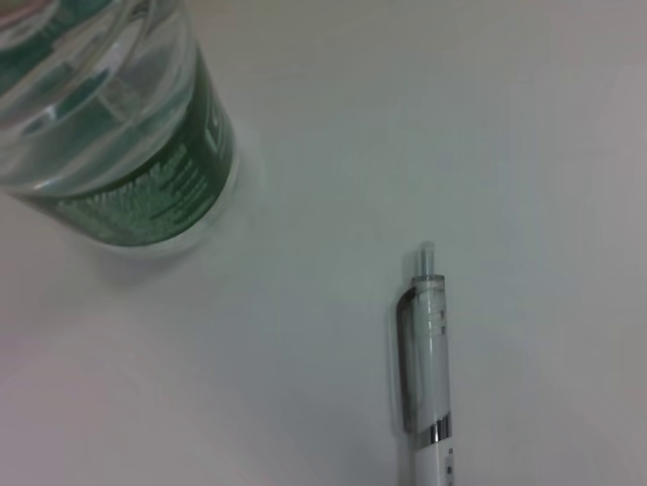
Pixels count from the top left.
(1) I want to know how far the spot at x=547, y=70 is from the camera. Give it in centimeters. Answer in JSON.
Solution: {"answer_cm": 22.4}
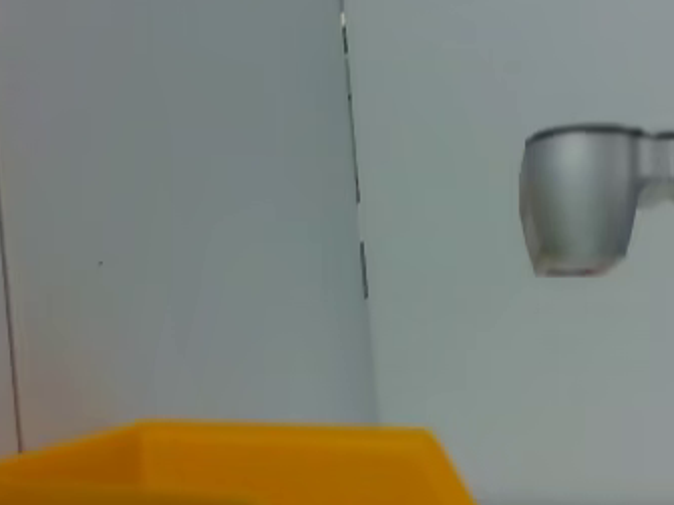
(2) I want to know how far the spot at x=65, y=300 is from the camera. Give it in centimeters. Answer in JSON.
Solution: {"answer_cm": 63.6}
